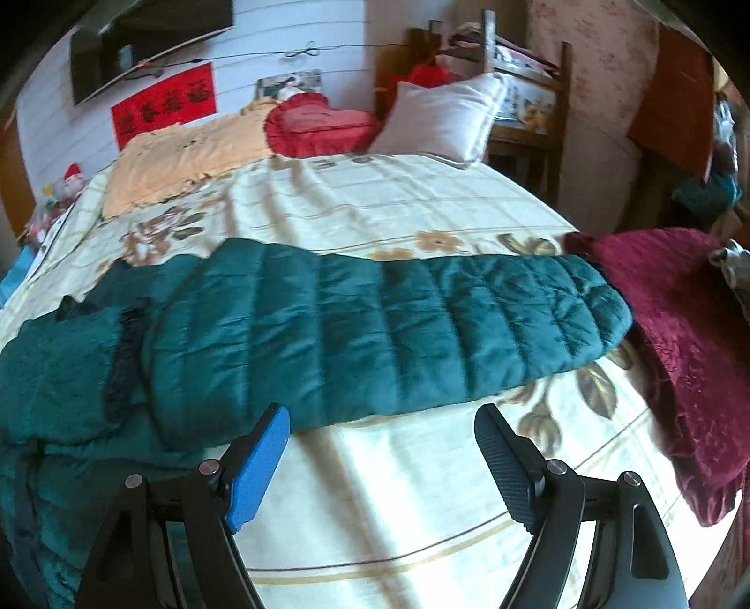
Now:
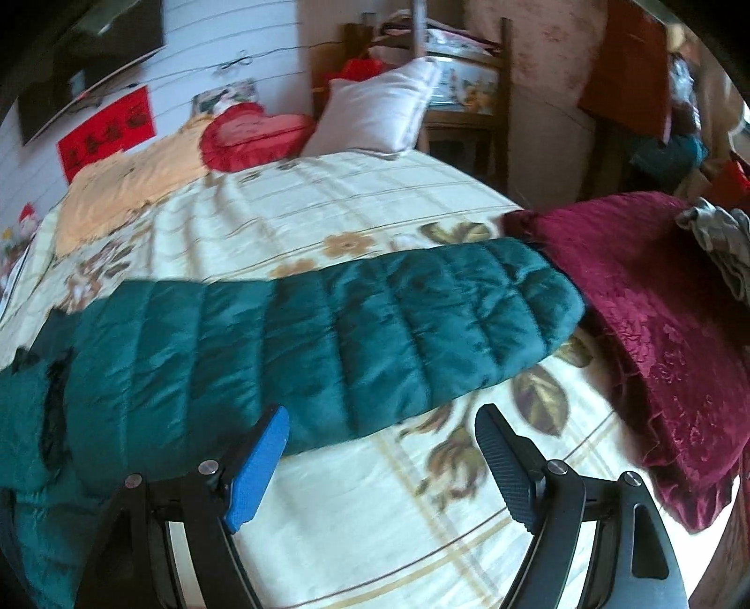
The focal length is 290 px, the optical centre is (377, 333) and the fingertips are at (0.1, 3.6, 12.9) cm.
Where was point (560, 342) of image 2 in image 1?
[613, 346]
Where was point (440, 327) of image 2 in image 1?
[530, 320]
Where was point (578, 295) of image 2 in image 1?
[628, 310]
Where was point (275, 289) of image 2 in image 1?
[382, 270]
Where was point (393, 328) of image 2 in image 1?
[496, 316]
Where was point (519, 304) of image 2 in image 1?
[585, 311]
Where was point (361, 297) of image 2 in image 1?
[465, 287]
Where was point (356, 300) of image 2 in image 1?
[462, 289]
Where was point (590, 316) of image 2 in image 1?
[634, 330]
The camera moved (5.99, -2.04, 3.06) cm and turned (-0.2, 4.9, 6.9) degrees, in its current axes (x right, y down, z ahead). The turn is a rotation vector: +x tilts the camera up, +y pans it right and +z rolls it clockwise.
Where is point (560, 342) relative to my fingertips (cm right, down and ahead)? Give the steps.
In image 1: (613, 346)
Lens distortion: too large to triangulate
Depth by eye ≈ 18.3 cm
Right of the camera ≈ 13.5 cm
Down from the camera ≈ 0.7 cm
From the fingertips = (right, down, depth) - fingertips = (13.5, 0.7, 18.3) - (0.1, 3.6, 12.9) = (13.4, -2.9, 5.4) cm
Would the fingertips close on that exact spot? no
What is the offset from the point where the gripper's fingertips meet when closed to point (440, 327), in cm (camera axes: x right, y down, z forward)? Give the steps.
In image 1: (530, 320)
Lens distortion: too large to triangulate
Depth by eye ≈ 18.5 cm
Right of the camera = (x - centre x) · depth / focal length = (440 - 377) · 18.5 / 290 = 4.0 cm
Down from the camera = (y - centre y) · depth / focal length = (327 - 333) · 18.5 / 290 = -0.4 cm
From the fingertips = (right, down, depth) - fingertips = (4.0, -0.4, 18.5) - (0.1, 3.6, 12.9) = (3.9, -4.0, 5.6) cm
Would the fingertips close on that exact spot? no
